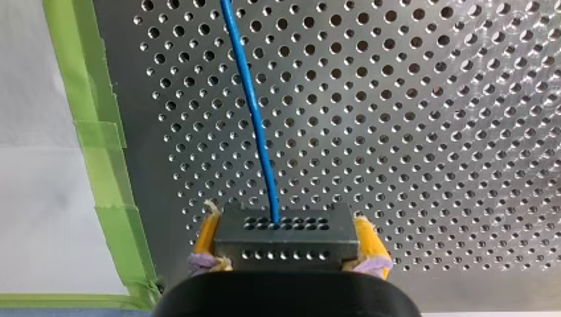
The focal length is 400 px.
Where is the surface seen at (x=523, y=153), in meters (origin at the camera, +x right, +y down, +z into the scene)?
(0.210, -0.014, 0.348)

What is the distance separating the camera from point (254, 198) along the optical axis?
0.39 meters

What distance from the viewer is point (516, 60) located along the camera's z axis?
0.31m

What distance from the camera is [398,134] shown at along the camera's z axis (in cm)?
34.1

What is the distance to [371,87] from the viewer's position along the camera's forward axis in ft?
1.06

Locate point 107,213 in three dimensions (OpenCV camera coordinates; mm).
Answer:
(-176, 44, 404)

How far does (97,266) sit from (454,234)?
38.2cm

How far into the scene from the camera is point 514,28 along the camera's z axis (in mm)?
294

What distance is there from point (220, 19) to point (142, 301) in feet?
1.11

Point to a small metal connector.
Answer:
(285, 237)

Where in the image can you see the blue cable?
(256,126)

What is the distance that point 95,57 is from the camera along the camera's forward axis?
1.062 feet

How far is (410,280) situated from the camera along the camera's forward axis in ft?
1.40

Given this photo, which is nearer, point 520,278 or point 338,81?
point 338,81

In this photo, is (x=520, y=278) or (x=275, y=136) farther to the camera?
(x=520, y=278)

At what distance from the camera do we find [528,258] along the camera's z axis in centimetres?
40.1

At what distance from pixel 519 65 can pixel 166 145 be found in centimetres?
29.9

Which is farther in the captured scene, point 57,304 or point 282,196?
point 57,304

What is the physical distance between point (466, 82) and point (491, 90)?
0.91 inches
